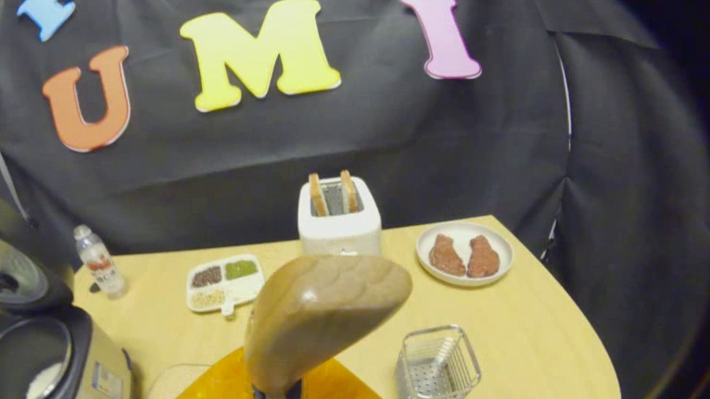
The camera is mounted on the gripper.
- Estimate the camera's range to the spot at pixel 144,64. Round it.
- approx. 54 cm
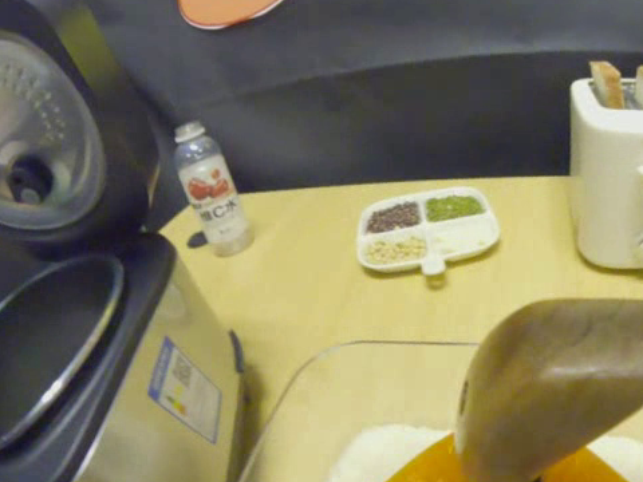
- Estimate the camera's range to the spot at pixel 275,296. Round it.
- approx. 48 cm
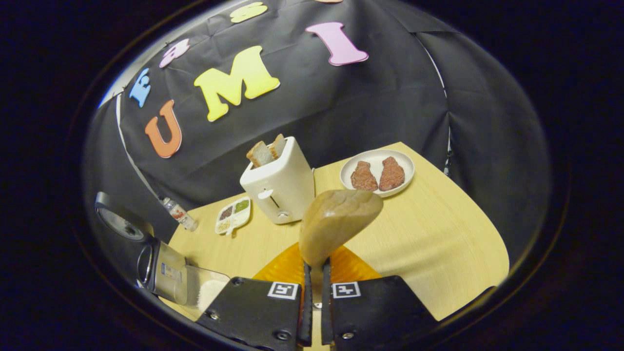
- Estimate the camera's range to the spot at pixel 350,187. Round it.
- approx. 38 cm
